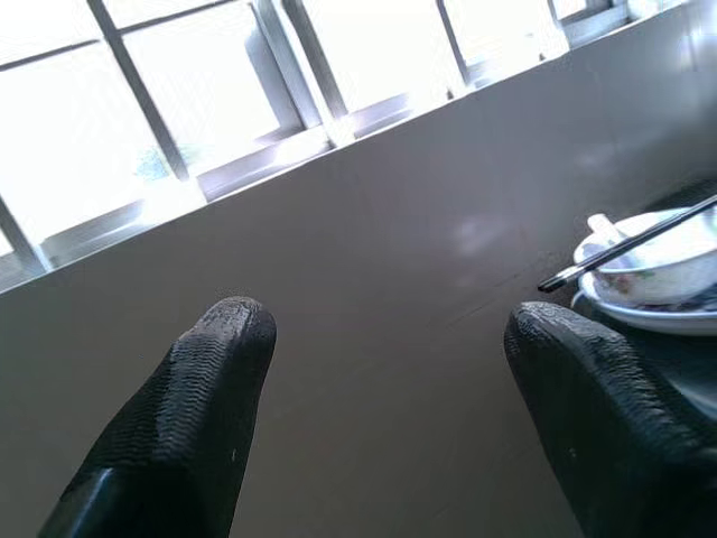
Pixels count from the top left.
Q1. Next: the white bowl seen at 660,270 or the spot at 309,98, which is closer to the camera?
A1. The white bowl seen at 660,270 is the nearer one.

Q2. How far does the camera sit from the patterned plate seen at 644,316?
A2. Depth: 0.339 m.

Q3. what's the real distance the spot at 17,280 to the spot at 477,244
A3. Estimated: 0.494 m.

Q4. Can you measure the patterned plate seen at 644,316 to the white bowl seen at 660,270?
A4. Approximately 0.045 m.

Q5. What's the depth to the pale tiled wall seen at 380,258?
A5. I'd estimate 0.510 m.

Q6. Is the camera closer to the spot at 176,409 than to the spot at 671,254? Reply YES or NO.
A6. YES.

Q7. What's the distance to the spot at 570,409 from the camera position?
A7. 0.077 m or so.

